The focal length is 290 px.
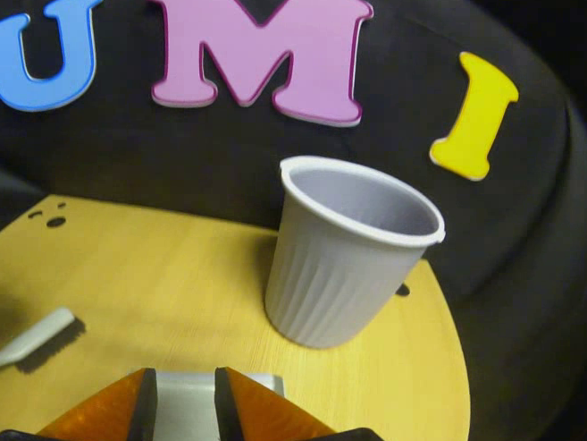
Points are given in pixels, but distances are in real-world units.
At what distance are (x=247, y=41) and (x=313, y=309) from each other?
454 millimetres

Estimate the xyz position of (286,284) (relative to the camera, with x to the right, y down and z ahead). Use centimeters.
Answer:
(-0.7, 8.9, 35.3)

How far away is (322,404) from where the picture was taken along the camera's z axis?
0.997 feet

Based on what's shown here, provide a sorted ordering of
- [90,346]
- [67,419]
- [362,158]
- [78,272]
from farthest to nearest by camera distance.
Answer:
[362,158] → [78,272] → [90,346] → [67,419]

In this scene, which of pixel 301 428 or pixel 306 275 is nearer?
pixel 301 428

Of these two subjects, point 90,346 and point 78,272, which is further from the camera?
point 78,272

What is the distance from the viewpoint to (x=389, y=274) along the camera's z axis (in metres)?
0.30

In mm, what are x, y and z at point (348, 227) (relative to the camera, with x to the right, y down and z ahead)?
(53, 6, 269)

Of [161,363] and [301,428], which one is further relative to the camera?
[161,363]

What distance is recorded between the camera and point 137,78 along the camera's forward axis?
1.307ft

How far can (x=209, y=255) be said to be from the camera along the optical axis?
518mm

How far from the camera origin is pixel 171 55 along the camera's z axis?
37.6 centimetres

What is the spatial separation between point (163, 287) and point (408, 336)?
17.43 inches

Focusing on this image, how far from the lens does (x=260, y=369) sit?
0.33m

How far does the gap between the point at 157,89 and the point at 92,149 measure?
0.775ft

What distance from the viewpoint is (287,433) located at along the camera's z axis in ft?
0.26

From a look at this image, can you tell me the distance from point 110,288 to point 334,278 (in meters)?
0.35

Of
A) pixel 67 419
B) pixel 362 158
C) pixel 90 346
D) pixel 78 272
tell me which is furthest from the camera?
pixel 362 158

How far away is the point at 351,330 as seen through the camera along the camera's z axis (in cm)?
36.5

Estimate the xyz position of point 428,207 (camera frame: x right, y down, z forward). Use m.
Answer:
(0.195, -0.024, 0.373)

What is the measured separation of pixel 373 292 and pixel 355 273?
4.4cm

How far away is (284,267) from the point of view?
354 mm

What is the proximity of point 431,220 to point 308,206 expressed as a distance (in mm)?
186
